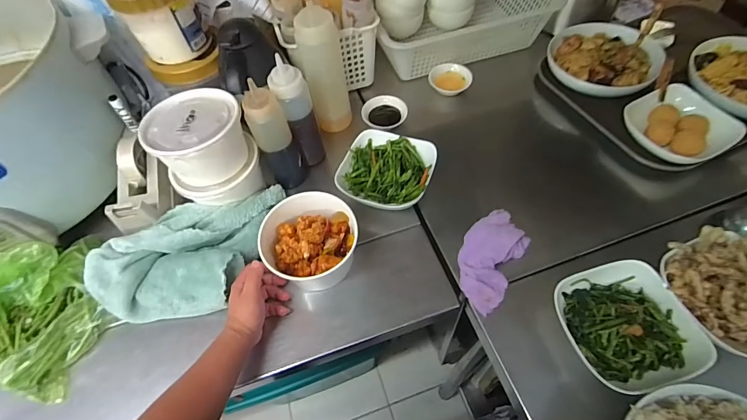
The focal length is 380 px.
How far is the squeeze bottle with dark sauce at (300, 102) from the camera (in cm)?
62.7
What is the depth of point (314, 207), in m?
0.521
